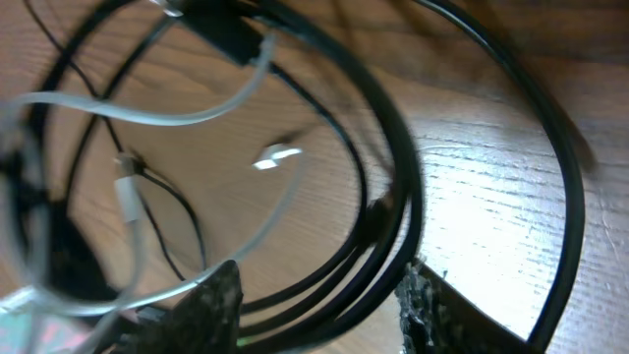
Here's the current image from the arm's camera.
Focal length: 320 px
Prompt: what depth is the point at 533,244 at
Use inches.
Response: 4.8 inches

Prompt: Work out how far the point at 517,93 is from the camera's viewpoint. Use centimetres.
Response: 10.7 centimetres

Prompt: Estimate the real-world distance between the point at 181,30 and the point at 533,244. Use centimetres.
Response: 22.1 centimetres

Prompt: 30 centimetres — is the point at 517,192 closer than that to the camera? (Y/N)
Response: Y

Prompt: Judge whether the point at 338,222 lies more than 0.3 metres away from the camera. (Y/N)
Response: N

